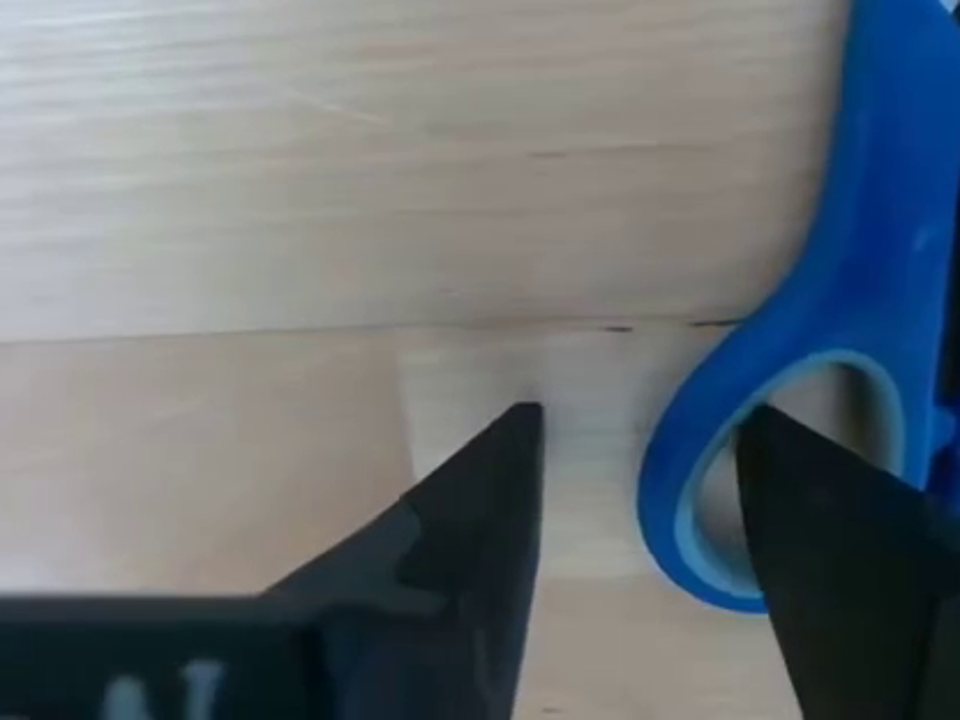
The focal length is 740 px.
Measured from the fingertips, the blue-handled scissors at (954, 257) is 4.6 cm away.
